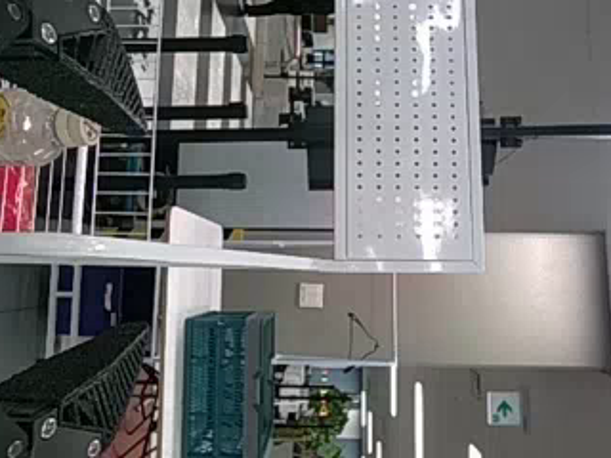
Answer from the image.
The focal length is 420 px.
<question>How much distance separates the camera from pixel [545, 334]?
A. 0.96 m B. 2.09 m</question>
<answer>B. 2.09 m</answer>
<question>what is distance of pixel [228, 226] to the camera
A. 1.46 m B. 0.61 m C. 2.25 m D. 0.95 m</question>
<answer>C. 2.25 m</answer>
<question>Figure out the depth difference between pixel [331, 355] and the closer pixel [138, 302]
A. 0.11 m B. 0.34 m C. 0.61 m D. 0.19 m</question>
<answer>B. 0.34 m</answer>
